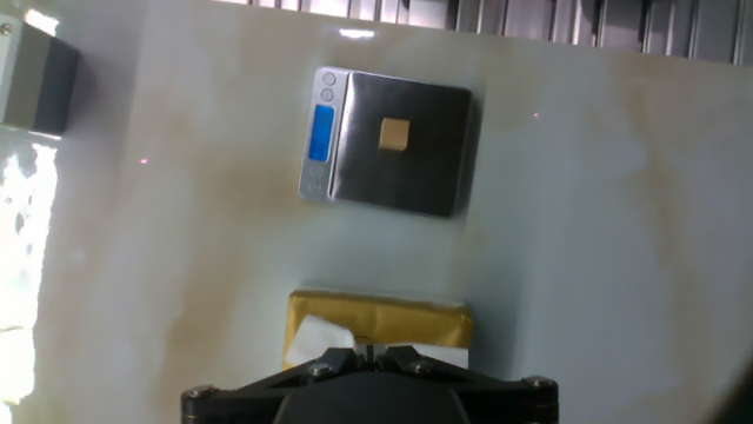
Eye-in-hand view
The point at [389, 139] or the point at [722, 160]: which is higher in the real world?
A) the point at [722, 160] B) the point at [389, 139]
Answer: B
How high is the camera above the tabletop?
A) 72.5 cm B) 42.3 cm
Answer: B
